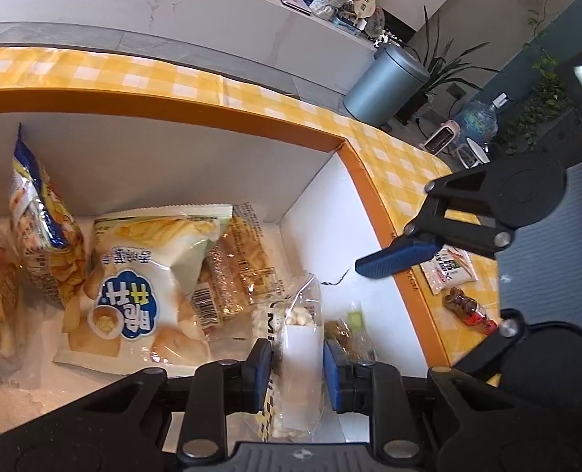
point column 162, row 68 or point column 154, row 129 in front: point column 154, row 129
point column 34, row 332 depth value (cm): 19
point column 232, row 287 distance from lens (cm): 26
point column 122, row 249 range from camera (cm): 21
